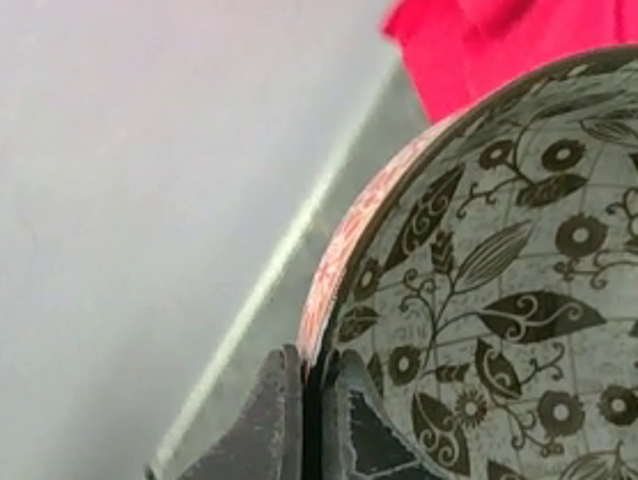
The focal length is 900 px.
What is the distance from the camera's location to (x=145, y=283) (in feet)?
2.19

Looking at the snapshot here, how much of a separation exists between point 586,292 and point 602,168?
0.03 meters

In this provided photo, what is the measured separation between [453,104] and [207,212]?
0.22 m

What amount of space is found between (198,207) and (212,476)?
1.902 ft

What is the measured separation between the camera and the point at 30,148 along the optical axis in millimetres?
594

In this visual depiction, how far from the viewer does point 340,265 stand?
13.4 centimetres

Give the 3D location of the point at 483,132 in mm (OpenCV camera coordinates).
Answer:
(29, -19, 157)

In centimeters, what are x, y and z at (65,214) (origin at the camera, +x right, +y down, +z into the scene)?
(-17.5, -1.7, 62.2)

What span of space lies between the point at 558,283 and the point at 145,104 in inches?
18.83

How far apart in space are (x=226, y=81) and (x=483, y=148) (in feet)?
1.61

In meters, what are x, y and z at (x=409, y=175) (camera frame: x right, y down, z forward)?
(0.014, -0.010, 0.135)

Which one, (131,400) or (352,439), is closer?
(352,439)

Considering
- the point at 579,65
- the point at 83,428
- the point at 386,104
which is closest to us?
the point at 579,65

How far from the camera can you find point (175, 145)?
63.7 cm

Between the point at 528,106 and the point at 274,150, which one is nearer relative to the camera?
the point at 528,106

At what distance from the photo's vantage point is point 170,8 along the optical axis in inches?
23.58

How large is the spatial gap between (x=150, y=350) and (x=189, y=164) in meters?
0.15

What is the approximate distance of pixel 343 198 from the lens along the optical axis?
59.4 centimetres

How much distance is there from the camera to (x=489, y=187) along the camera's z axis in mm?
169

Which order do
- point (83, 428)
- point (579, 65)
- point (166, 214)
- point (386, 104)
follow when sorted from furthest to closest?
point (83, 428) → point (166, 214) → point (386, 104) → point (579, 65)

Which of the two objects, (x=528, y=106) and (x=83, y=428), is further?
(x=83, y=428)

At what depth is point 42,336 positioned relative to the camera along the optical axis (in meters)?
0.65

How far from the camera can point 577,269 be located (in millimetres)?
180
